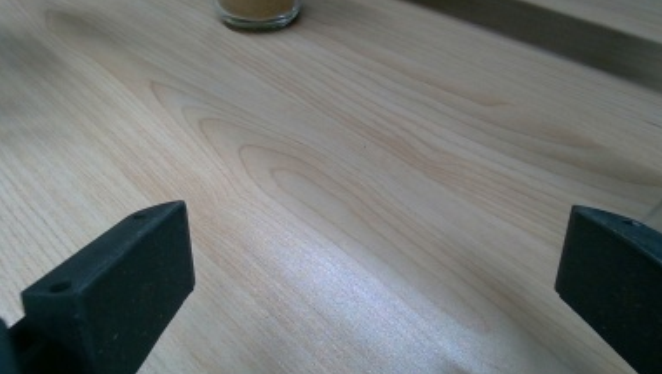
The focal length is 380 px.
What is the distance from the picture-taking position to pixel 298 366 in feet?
0.420

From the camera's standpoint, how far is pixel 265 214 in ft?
0.558

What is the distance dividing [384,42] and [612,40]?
216mm

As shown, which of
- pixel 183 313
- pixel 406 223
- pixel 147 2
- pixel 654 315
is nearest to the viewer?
pixel 654 315

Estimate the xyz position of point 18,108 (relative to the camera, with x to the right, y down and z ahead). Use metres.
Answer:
(-0.168, -0.042, 0.206)

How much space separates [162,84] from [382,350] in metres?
0.195

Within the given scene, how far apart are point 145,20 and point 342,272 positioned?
247mm

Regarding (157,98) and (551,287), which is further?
(157,98)

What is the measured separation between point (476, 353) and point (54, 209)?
181 mm

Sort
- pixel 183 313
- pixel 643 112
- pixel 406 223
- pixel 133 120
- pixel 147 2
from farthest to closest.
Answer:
pixel 147 2 > pixel 643 112 > pixel 133 120 > pixel 406 223 > pixel 183 313

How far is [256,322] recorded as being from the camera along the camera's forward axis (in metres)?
0.137

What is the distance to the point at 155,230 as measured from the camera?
7.6 cm

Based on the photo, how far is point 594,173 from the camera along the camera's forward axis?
20.5cm

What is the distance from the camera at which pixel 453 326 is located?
141 mm

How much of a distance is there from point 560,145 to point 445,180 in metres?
0.084

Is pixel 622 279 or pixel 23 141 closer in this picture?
pixel 622 279

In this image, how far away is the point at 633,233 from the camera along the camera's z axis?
7.3 centimetres

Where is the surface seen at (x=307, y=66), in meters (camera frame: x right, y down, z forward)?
(-0.016, -0.081, 0.255)

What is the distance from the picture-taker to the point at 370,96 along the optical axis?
23.7 cm

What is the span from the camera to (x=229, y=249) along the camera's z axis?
157 mm

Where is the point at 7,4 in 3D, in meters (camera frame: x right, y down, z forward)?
(-0.235, -0.133, 0.280)

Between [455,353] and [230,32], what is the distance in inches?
10.03

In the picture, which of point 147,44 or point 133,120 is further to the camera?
point 147,44
